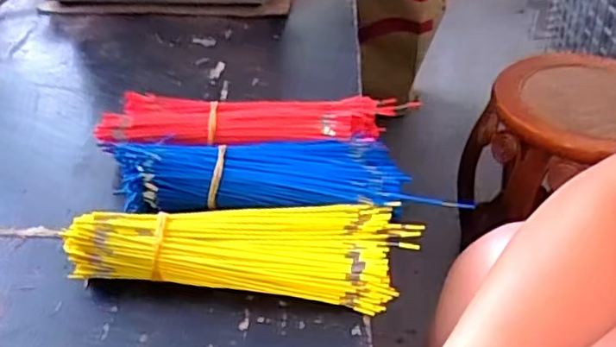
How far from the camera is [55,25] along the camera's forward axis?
861 mm

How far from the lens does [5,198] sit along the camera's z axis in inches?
22.31

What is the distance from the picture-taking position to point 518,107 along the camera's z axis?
3.308ft

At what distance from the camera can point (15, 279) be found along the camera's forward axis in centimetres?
48.8

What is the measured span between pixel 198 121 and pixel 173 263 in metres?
0.18

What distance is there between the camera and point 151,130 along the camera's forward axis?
0.59m

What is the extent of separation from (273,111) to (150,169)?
5.37 inches

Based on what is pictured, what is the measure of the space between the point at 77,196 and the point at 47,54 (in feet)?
1.03

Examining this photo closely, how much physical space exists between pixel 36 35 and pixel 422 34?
34.53 inches

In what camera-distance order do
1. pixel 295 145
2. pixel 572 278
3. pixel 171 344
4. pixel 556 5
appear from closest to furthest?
1. pixel 572 278
2. pixel 171 344
3. pixel 295 145
4. pixel 556 5

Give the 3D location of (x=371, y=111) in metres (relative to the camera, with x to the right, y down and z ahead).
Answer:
(0.063, -0.061, 0.629)

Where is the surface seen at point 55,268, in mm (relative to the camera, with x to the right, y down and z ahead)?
(-197, 74, 494)

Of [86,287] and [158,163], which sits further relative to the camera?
[158,163]

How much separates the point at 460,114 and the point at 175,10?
1045mm

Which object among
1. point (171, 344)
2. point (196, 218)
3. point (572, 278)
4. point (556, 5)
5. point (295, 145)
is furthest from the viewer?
point (556, 5)

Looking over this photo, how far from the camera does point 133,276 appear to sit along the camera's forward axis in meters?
0.47

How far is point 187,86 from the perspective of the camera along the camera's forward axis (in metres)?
0.73

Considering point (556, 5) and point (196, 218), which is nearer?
point (196, 218)

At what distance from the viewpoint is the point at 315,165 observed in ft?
1.80

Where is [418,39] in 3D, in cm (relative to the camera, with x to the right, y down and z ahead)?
(25.6, -31.0, 146.2)

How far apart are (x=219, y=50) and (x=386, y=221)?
386 millimetres

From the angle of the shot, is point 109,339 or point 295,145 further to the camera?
point 295,145

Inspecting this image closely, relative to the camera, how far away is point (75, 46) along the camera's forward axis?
814 mm
